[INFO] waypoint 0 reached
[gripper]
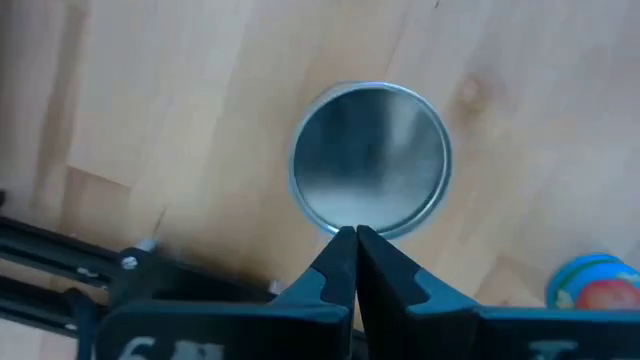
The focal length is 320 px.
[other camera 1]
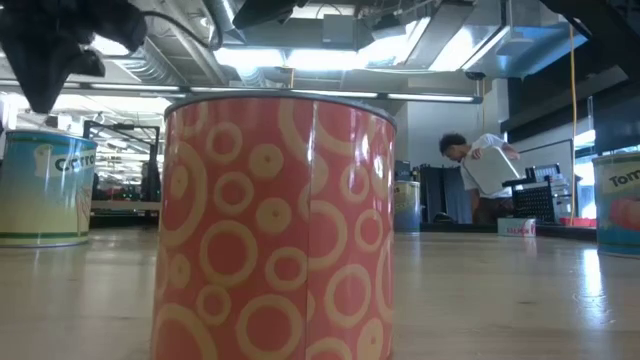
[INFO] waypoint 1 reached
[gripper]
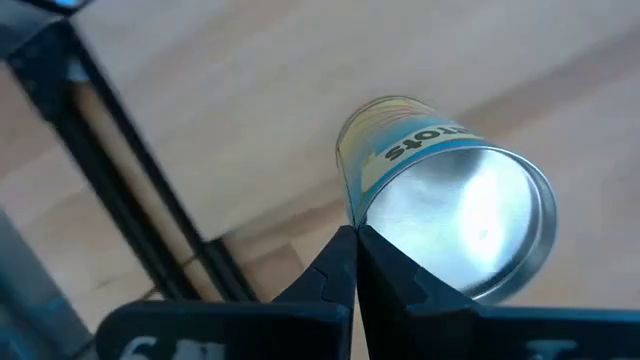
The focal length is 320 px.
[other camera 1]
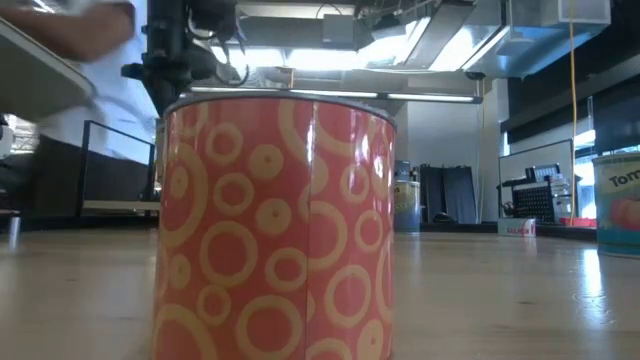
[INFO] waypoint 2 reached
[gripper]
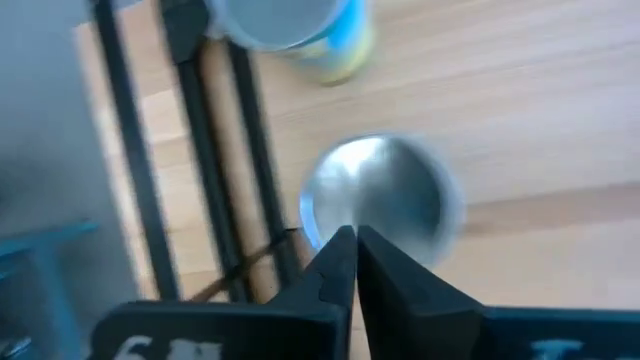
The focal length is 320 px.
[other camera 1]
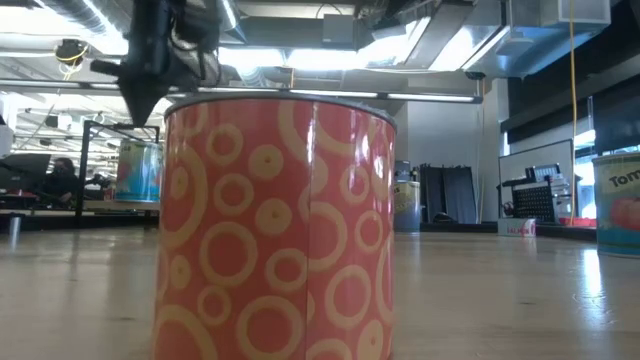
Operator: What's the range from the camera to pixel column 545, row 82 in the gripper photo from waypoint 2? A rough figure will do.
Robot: Its depth is about 20 centimetres.
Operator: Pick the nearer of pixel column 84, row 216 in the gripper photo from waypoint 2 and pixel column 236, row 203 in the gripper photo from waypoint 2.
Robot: It's pixel column 236, row 203 in the gripper photo from waypoint 2.
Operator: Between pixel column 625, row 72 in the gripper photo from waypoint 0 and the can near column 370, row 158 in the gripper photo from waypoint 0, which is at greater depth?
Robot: Pixel column 625, row 72 in the gripper photo from waypoint 0, it's more distant.
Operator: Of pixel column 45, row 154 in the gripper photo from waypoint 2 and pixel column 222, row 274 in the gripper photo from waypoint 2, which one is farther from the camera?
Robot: pixel column 45, row 154 in the gripper photo from waypoint 2
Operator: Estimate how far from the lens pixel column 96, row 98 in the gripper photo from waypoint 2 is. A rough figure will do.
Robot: Roughly 34 centimetres.
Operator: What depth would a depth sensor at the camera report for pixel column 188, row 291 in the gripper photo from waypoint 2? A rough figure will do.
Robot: The camera is 35 centimetres from pixel column 188, row 291 in the gripper photo from waypoint 2.
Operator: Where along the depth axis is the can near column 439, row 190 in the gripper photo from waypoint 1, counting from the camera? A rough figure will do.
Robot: About 13 centimetres.
